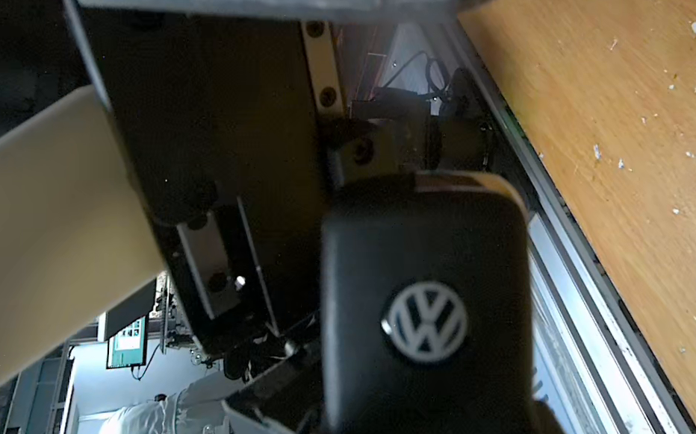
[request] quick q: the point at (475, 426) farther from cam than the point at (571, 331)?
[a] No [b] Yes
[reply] [a] No
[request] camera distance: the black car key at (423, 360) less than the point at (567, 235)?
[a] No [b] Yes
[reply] [b] Yes
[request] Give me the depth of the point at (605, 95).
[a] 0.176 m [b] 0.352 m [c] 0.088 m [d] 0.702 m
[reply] [b] 0.352 m
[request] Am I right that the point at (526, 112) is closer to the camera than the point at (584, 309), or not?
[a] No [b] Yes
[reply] [a] No
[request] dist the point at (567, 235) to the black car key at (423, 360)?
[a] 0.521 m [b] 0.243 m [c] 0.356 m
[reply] [c] 0.356 m
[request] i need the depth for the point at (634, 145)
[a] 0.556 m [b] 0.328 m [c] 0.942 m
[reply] [b] 0.328 m
